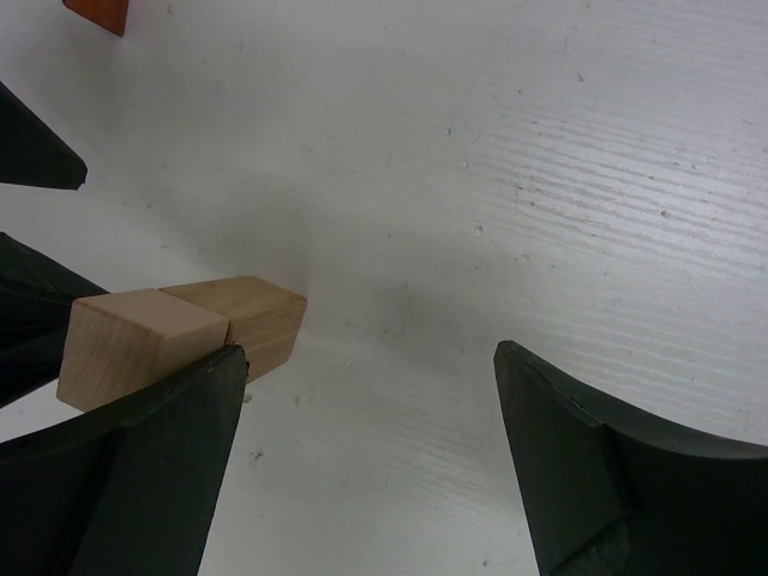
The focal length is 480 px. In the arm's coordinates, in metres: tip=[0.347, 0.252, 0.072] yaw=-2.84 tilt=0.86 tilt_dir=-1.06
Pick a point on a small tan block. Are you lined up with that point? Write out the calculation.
Small tan block: at (129, 339)
Where the gripper would land if lowered straight down: (400, 333)
Error right in the picture ≈ -0.052 m
Error up in the picture ≈ 0.009 m
Picture right, in the arm's axes = (cos(yaw), sin(yaw)) = (cos(-2.84), sin(-2.84)) = (-0.955, -0.297)
Picture up, in the arm's axes = (-sin(yaw), cos(yaw)) = (0.297, -0.955)
Move = error right × picture right + error up × picture up = -0.052 × (-0.955, -0.297) + 0.009 × (0.297, -0.955) = (0.052, 0.007) m
Target = tip + move = (0.347, 0.252) + (0.052, 0.007) = (0.399, 0.259) m
Length of the move = √(0.052² + 0.007²) = 0.052 m
Lined up (within 0.02 m)? 0.052 ≥ 0.02, so no
